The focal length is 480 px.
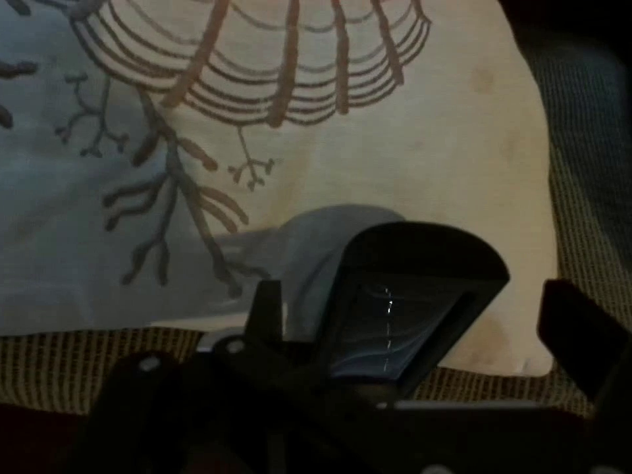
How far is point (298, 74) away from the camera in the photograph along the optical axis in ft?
0.599

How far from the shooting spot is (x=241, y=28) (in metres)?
0.175

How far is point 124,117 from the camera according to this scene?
0.527ft

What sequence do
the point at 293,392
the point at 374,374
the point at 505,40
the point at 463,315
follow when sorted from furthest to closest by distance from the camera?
the point at 505,40
the point at 374,374
the point at 463,315
the point at 293,392

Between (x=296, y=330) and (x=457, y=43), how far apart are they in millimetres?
150

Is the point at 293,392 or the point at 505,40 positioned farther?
the point at 505,40

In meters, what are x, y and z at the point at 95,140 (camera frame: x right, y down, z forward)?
(-0.072, -0.031, 0.158)

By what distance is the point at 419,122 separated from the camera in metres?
0.202

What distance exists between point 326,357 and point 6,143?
0.144 meters

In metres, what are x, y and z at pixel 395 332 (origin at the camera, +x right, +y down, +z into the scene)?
(0.033, 0.040, 0.199)

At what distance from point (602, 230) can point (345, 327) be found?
31.6cm

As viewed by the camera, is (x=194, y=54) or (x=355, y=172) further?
(x=355, y=172)

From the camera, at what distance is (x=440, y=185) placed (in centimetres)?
20.4

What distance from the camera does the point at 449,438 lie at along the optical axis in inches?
3.33

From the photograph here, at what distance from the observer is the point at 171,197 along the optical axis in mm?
168

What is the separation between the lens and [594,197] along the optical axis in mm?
423

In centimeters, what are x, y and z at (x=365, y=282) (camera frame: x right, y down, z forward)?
(1.7, 1.6, 16.6)

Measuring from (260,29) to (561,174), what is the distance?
0.353m

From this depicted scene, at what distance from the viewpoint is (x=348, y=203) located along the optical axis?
0.626ft

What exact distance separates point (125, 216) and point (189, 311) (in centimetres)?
4.5

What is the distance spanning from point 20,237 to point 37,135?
0.109 ft

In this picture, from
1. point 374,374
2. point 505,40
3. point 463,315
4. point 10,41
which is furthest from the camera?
point 505,40

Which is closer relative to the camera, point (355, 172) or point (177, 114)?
point (177, 114)
